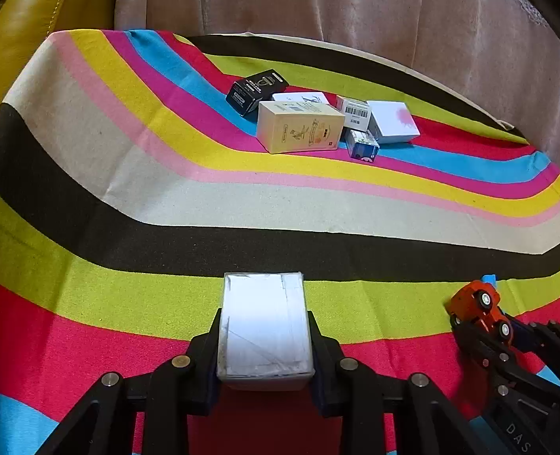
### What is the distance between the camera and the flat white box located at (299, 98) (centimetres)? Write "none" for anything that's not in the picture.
Roughly 31.4 cm

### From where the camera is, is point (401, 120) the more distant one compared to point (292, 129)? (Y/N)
Y

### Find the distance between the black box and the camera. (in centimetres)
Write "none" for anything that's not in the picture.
Roughly 29.3 cm

